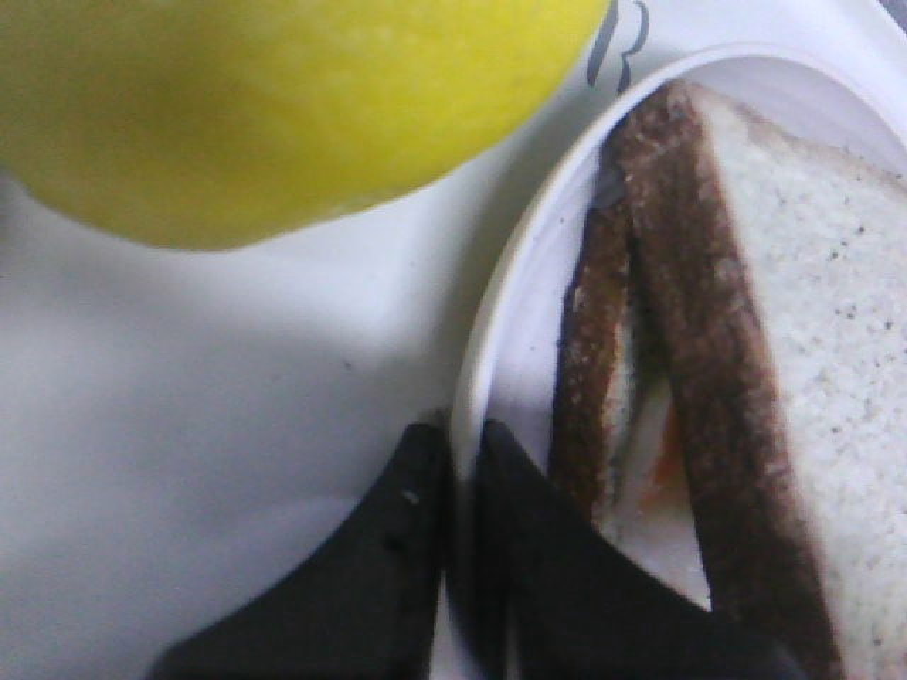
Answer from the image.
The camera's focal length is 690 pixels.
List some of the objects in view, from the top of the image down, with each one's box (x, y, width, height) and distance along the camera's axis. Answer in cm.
yellow lemon: [0, 0, 607, 249], 6.3 cm
white bowl: [451, 44, 456, 436], 14.1 cm
bread sandwich: [550, 81, 357, 599], 12.3 cm

